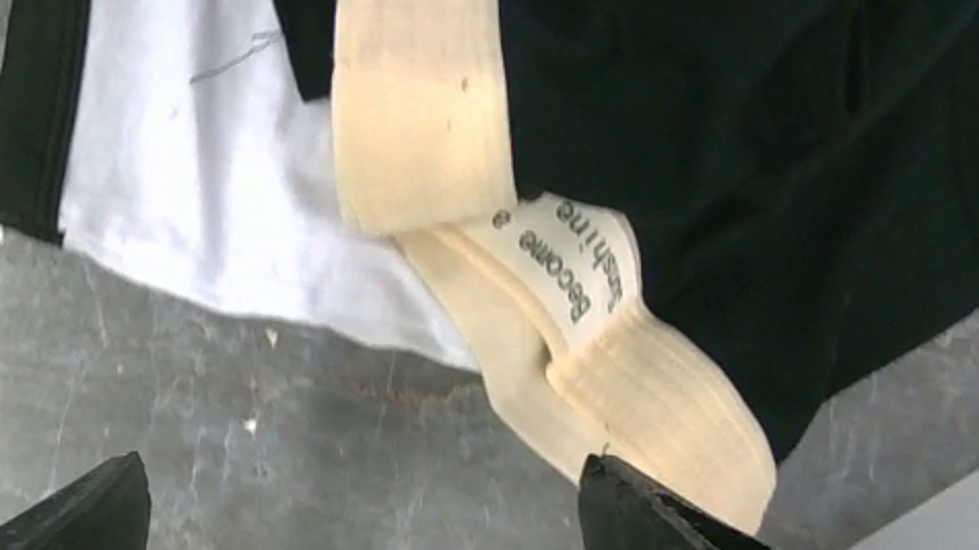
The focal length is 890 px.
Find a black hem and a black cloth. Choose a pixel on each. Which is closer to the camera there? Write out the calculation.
Black hem: pixel (21, 112), depth ≈ 20.9 cm
Black cloth: pixel (761, 21), depth ≈ 17.0 cm
Depths: 17.0 < 20.9
Closer to the camera: black cloth
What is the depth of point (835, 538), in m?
0.26
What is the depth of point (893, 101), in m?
0.20
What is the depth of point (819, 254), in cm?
22.1
